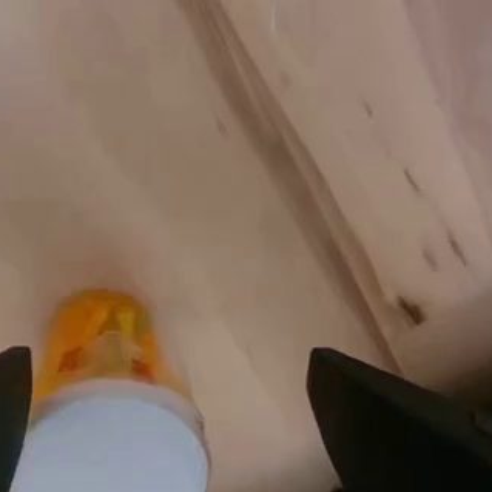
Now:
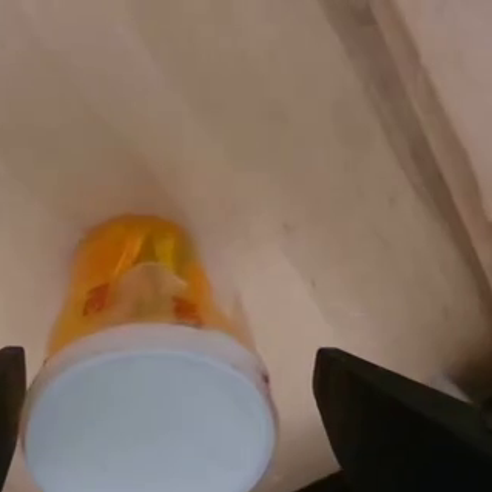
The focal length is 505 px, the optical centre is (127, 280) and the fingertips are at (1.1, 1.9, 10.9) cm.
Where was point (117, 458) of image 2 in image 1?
out of view
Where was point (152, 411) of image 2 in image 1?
[111, 451]
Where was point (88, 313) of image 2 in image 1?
[62, 371]
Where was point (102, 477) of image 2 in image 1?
out of view
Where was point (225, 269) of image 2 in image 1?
[174, 341]
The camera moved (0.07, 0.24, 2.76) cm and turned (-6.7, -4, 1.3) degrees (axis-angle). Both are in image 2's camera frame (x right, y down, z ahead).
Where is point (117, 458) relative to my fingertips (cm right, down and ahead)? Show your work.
Same point in image 1: out of view, so can't triangulate
Depth ≈ 9.1 cm
Right of the camera = (x − centre x) × depth ÷ focal length = (117 − 127) × 9.1 ÷ 505 = -0.2 cm
Down from the camera = (y − centre y) × depth ÷ focal length = (458 − 280) × 9.1 ÷ 505 = 3.2 cm
Offset = (right, down, depth) − fingertips = (-0.2, 3.2, 9.1) − (1.1, 1.9, 10.9) = (-1.3, 1.3, -1.8) cm
Between the fingers? yes
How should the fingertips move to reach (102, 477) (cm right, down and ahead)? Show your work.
Same point in image 1: out of view, so can't triangulate
Depth ≈ 9.3 cm
Right of the camera = (x − centre x) × depth ÷ focal length = (102 − 127) × 9.3 ÷ 505 = -0.5 cm
Down from the camera = (y − centre y) × depth ÷ focal length = (477 − 280) × 9.3 ÷ 505 = 3.6 cm
Offset = (right, down, depth) − fingertips = (-0.5, 3.6, 9.3) − (1.1, 1.9, 10.9) = (-1.6, 1.7, -1.6) cm
Between the fingers? maybe
